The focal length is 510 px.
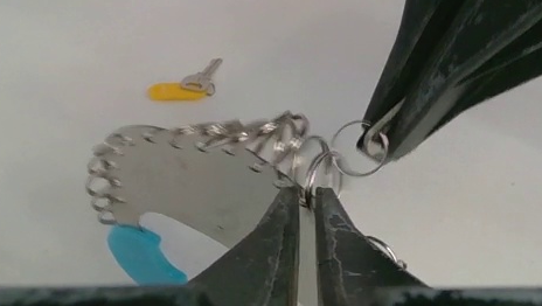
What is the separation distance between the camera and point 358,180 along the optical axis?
34.4 cm

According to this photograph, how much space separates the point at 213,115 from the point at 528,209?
0.239 meters

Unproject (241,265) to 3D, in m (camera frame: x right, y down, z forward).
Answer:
(-0.005, 0.020, 0.090)

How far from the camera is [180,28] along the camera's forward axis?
19.35 inches

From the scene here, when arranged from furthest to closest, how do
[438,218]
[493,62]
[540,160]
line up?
[540,160] → [438,218] → [493,62]

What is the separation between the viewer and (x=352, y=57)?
1.472 ft

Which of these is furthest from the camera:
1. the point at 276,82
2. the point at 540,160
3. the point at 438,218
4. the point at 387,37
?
the point at 387,37

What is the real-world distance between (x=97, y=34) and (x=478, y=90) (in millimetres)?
415

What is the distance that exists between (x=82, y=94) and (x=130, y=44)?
0.076 m

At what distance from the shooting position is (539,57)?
146 millimetres

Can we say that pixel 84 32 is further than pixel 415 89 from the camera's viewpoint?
Yes

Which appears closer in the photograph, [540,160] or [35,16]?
[540,160]

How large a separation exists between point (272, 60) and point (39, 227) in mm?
230

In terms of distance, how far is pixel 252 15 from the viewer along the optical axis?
0.506 metres

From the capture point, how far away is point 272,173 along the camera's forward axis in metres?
0.154

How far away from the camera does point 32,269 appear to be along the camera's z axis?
1.007 ft

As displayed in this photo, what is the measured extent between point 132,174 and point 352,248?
11.3cm

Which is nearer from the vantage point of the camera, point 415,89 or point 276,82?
point 415,89

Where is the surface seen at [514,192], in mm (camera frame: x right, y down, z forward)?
(167, 27, 333)

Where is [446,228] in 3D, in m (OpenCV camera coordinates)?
(0.113, 0.048, 0.315)

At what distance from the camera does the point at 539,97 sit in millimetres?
402

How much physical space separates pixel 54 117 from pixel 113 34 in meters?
0.119

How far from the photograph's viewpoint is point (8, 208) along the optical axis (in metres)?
0.340
